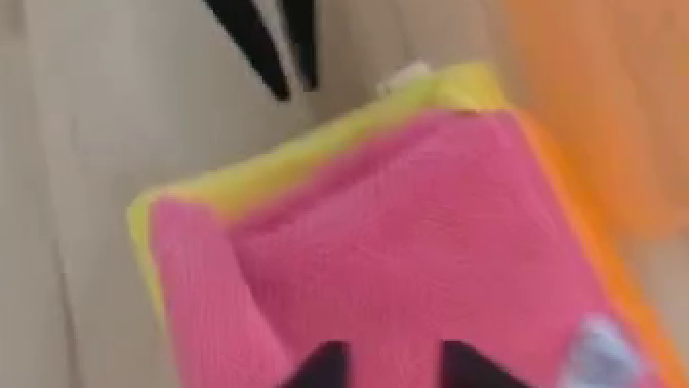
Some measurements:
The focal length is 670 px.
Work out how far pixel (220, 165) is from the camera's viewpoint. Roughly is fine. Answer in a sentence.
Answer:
Measured from the camera, pixel (220, 165) is 28cm away.
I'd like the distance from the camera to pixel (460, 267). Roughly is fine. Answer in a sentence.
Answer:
The distance between the lens and pixel (460, 267) is 21cm.
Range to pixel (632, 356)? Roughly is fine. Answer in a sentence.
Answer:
The distance between the lens and pixel (632, 356) is 21cm.
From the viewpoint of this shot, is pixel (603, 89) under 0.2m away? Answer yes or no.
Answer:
No
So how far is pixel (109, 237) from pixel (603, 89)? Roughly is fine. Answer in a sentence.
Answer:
From pixel (109, 237) to pixel (603, 89) it is 22cm.
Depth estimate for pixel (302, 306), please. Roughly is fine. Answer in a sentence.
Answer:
From where the picture was taken, pixel (302, 306) is about 21cm away.
